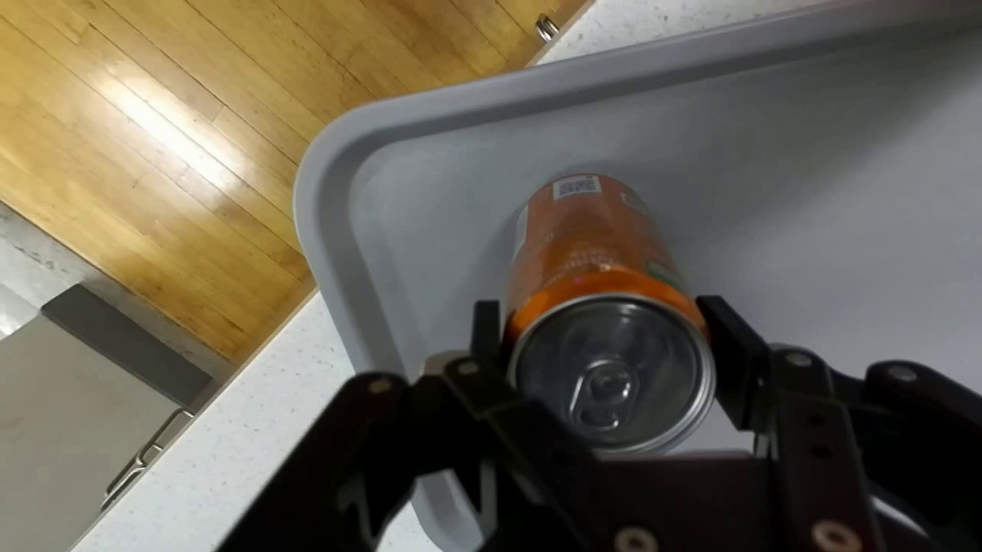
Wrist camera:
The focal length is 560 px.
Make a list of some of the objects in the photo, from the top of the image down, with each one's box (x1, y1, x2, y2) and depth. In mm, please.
1. gray plastic tray: [295, 2, 982, 390]; 232 mm
2. gray cabinet: [0, 316, 180, 552]; 1191 mm

